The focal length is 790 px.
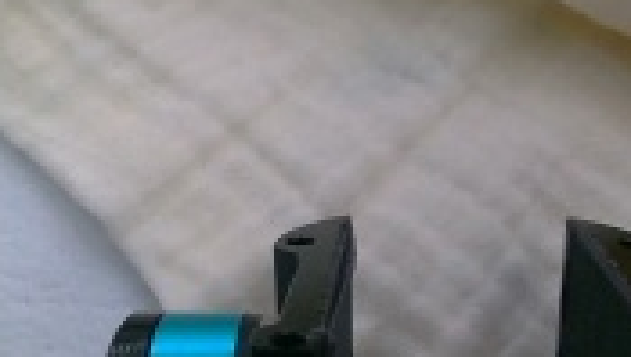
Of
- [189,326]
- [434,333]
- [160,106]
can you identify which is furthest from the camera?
[160,106]

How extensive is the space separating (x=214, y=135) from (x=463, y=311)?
5.2cm

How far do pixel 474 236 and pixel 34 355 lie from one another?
65 mm

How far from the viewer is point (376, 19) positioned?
133 mm

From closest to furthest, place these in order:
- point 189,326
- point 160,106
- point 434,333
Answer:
point 189,326 → point 434,333 → point 160,106

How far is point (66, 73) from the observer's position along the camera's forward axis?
0.467 feet

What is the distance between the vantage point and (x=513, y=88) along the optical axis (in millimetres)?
122

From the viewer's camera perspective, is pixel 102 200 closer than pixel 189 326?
No

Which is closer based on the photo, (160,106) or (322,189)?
(322,189)

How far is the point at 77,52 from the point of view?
0.475ft

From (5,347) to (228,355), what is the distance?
0.055m

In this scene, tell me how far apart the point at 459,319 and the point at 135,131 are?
63mm

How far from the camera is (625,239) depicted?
3.38 inches

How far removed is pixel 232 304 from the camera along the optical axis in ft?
0.340

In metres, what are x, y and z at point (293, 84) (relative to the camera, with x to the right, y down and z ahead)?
(-0.003, -0.014, 0.125)

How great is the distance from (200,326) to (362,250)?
3.6cm

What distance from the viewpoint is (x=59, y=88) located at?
0.141m

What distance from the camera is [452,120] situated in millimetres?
117

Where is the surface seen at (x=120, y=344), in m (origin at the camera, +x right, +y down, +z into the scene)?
(-0.019, 0.016, 0.078)

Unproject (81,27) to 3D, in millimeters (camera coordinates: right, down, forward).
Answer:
(-42, -27, 148)

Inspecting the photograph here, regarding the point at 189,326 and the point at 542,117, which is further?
the point at 542,117

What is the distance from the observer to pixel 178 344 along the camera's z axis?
0.076m
